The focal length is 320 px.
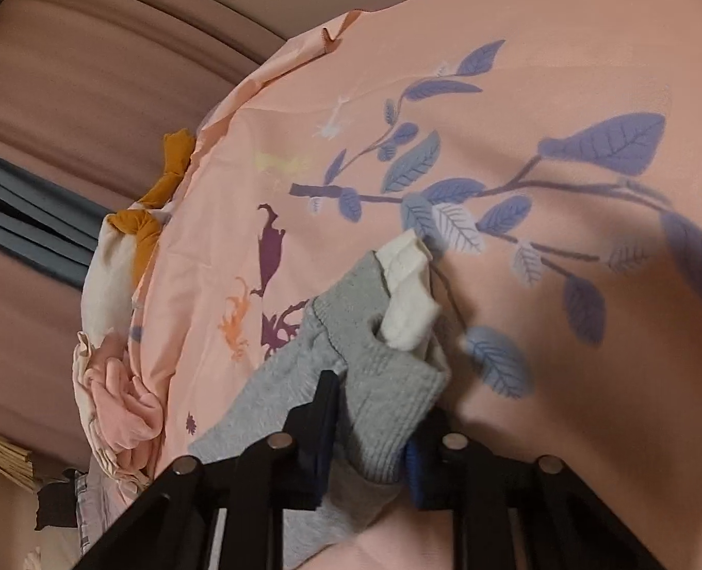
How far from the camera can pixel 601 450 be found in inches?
2.97

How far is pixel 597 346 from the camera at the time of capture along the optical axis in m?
0.090

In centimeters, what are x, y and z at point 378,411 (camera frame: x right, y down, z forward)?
(0.8, 4.0, 9.4)

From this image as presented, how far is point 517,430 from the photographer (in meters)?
0.103

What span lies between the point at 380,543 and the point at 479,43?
1.170ft

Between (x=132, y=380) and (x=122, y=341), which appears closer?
(x=132, y=380)

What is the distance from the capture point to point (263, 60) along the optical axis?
3.322 feet

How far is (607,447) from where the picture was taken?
0.243 feet

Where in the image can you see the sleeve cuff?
(384, 392)

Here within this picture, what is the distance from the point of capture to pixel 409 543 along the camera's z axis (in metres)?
0.114

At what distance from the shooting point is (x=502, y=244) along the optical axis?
0.447ft

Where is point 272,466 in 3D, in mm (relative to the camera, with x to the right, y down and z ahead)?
(-20, 45, 68)

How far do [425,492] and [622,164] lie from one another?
0.500 feet

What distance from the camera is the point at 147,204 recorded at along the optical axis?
0.733 metres

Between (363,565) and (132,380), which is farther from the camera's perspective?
(132,380)

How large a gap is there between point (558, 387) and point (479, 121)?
156 millimetres

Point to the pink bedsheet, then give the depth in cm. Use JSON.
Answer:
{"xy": [575, 325], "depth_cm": 10.0}

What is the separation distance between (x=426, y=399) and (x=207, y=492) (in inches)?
2.70

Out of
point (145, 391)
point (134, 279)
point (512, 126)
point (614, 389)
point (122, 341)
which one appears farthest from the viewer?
point (134, 279)
